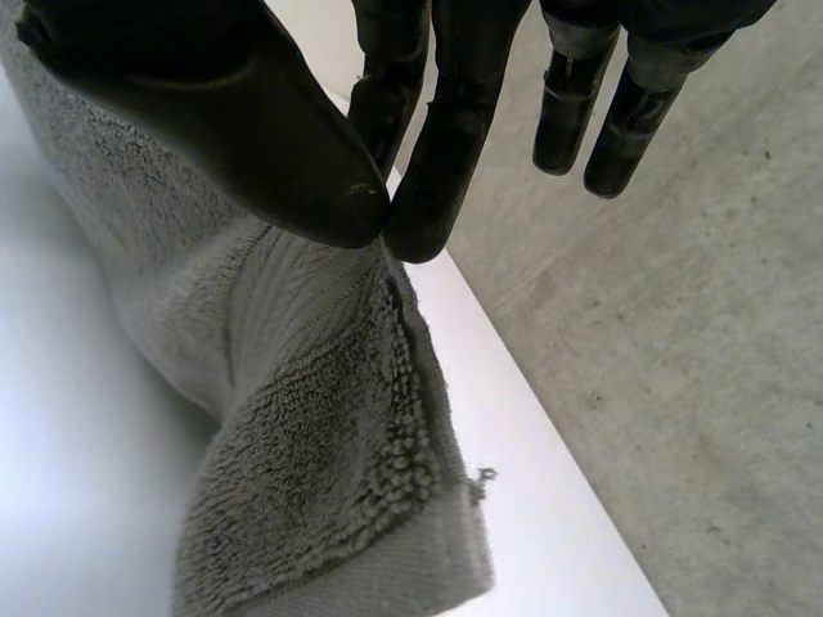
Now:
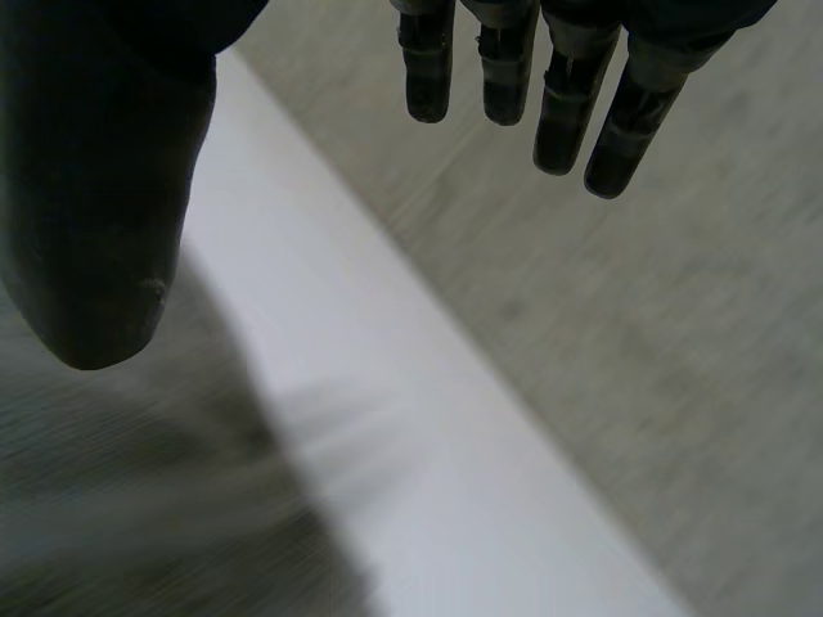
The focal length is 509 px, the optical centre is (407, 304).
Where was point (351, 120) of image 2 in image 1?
[471, 215]
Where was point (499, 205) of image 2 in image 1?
[591, 306]
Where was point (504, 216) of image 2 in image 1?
[595, 317]
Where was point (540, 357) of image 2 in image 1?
[613, 449]
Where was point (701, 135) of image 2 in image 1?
[787, 271]
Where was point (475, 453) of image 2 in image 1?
[536, 524]
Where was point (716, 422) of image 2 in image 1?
[782, 545]
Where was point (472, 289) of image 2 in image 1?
[558, 377]
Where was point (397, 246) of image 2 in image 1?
[497, 328]
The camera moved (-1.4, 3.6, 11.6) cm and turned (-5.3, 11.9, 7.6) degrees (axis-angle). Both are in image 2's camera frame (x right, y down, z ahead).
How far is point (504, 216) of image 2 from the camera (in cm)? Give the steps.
In image 1: (595, 317)
Lens distortion: small
Without the rotation = (595, 317) rotated by (5.3, -11.9, -7.6) degrees = (480, 253)
Disparity in y = 253 − 216 = 37 px
Pixels from centre = 253 − 304 = -51 px
Depth = (focal length × move down − pixels from centre × move ahead) ÷ disparity = (509 × 3.6 − (-51) × 11.6) ÷ 37 = (1832.4 − (-591.6)) ÷ 37 = 2424 ÷ 37 = 65.5 cm
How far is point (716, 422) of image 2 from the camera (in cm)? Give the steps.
In image 1: (782, 545)
Lens distortion: small
Without the rotation = (782, 545) rotated by (5.3, -11.9, -7.6) degrees = (651, 428)
Disparity in x = 651 − 716 = -65 px
Pixels from centre = 651 − 407 = 244 px
Depth = (focal length × move right − pixels from centre × move ahead) ÷ disparity = (509 × (-1.4) − 244 × 11.6) ÷ (-65) = (-712.6 − 2830.4) ÷ (-65) = -3543 ÷ (-65) = 54.5 cm
